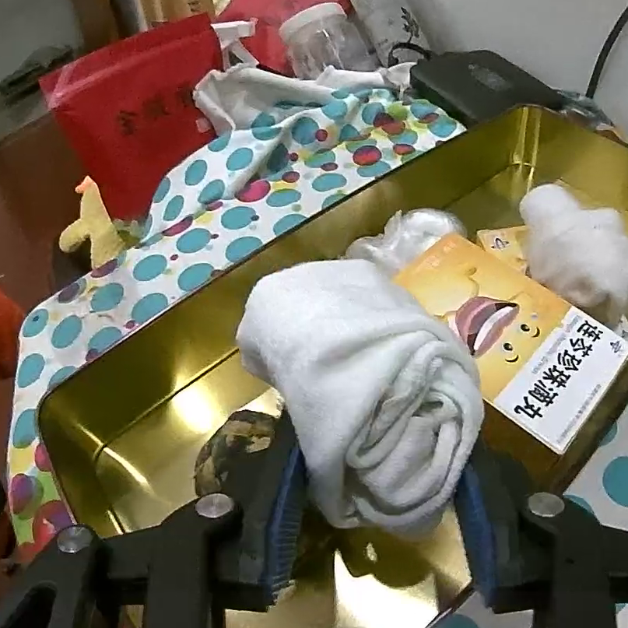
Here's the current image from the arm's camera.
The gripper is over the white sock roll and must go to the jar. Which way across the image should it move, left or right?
left
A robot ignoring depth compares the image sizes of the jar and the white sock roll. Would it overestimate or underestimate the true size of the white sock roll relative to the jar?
overestimate
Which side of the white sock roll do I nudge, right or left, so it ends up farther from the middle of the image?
left
